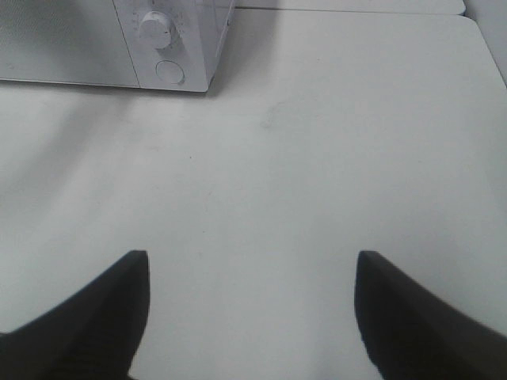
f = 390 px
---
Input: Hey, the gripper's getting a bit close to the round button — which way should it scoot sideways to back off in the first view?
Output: Right
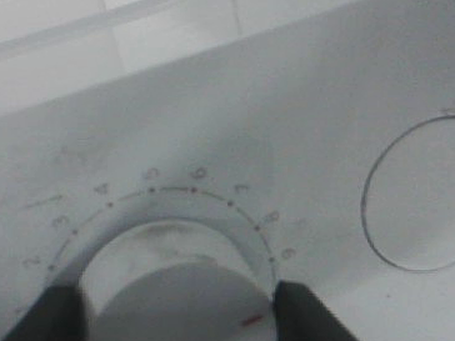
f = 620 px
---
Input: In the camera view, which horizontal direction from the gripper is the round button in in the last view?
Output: Right
